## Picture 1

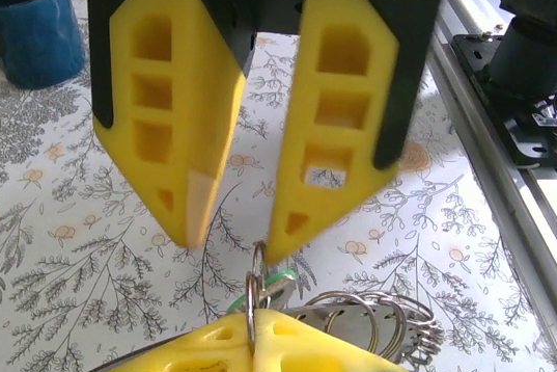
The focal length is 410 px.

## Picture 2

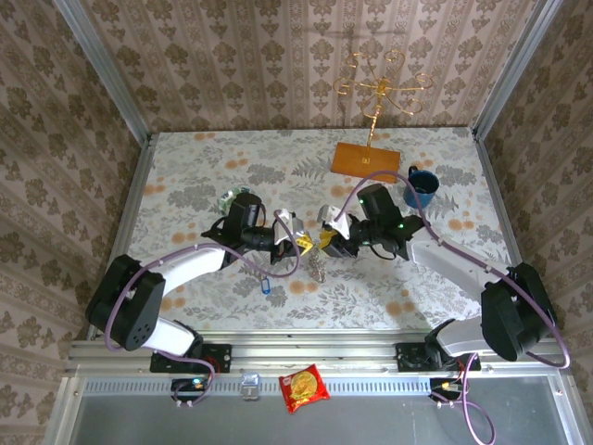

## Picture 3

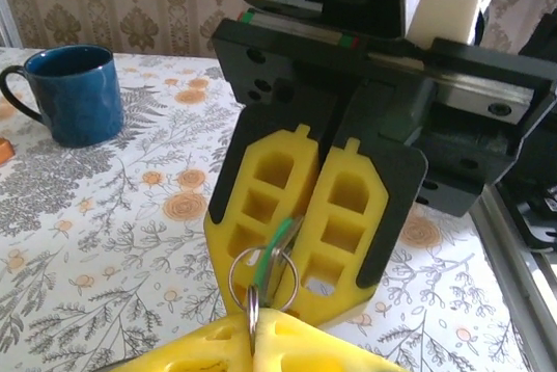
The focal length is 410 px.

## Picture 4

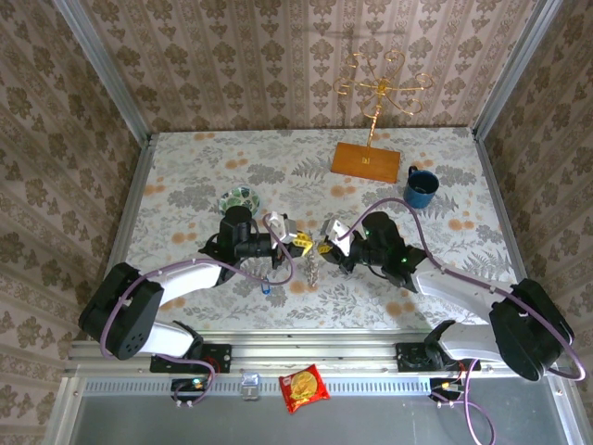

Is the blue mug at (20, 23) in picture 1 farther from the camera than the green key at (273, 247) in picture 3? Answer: yes
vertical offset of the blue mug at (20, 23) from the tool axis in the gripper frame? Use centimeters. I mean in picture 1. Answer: 4.6 cm up
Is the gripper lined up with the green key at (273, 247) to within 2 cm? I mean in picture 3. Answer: yes
